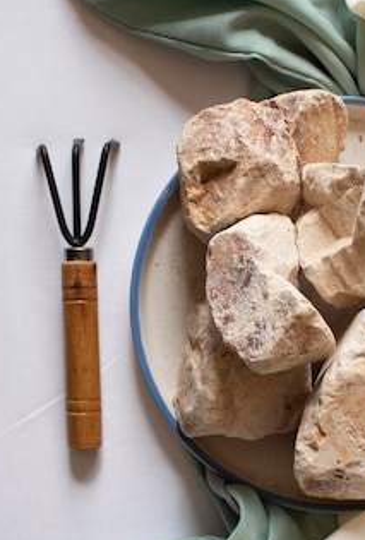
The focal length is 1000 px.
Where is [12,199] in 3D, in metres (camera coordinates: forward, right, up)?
(0.96, -0.16, 0.07)

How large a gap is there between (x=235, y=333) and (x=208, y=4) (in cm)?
35

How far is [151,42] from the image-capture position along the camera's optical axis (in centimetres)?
97

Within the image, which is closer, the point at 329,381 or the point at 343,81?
the point at 329,381

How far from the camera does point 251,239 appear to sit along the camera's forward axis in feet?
2.56

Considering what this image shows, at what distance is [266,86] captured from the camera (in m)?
0.95

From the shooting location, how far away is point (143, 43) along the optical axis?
0.97 m

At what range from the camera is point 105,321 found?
945 millimetres

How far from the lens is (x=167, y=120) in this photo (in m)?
0.96

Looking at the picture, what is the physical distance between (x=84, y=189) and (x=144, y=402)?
0.21 meters

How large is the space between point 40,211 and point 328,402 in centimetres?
35

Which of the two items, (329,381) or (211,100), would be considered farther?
(211,100)

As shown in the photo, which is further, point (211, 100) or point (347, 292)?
point (211, 100)

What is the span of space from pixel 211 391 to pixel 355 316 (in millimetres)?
138

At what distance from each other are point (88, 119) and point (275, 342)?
334 millimetres

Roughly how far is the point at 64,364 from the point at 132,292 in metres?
0.10

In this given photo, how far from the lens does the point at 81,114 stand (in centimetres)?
97

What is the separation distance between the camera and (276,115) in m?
0.83

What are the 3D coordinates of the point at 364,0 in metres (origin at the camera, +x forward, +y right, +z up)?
(0.89, 0.16, 0.24)

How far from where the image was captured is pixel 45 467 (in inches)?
37.1

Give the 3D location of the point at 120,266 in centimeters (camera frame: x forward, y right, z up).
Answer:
(95, -6, 0)
